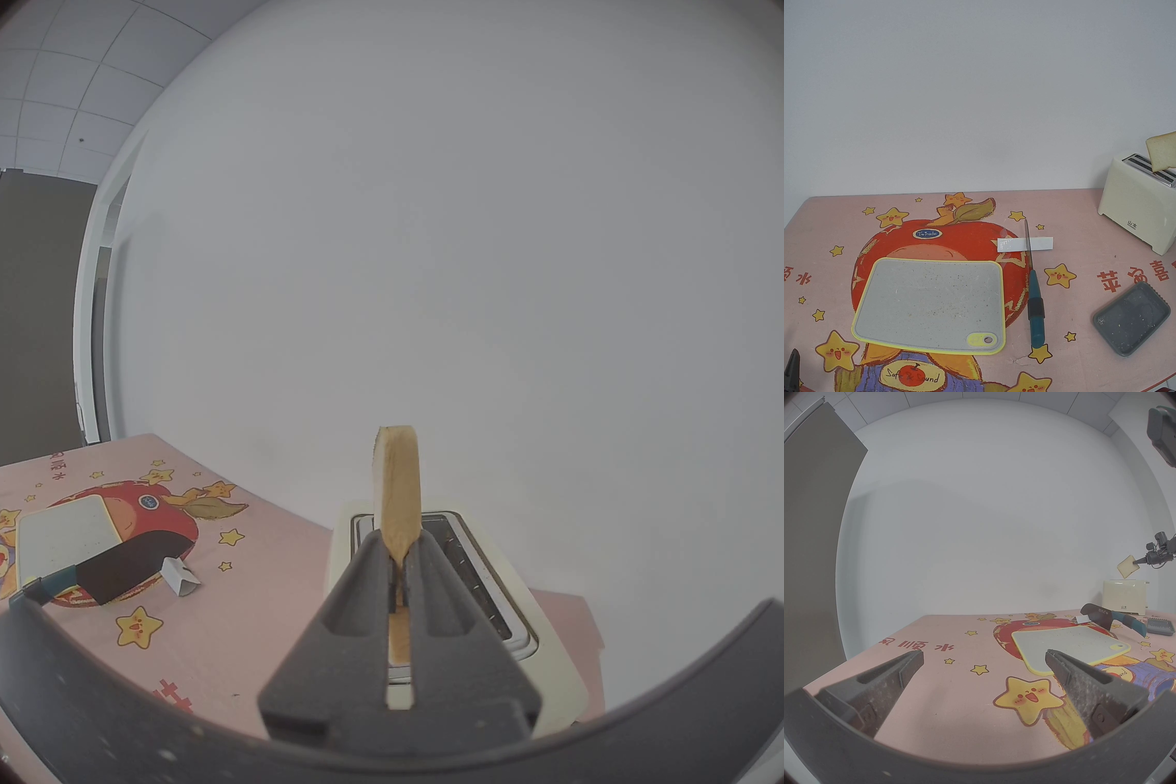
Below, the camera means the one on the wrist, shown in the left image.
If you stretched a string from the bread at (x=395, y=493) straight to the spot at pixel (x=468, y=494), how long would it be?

268 millimeters

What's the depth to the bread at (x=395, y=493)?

79 millimeters

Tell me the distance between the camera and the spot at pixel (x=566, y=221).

238 millimeters

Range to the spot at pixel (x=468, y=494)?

312 millimeters

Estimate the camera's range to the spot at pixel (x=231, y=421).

501 millimeters

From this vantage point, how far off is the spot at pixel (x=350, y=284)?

358 millimeters

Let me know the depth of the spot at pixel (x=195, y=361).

549 millimeters

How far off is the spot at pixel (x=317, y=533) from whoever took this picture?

405 millimeters

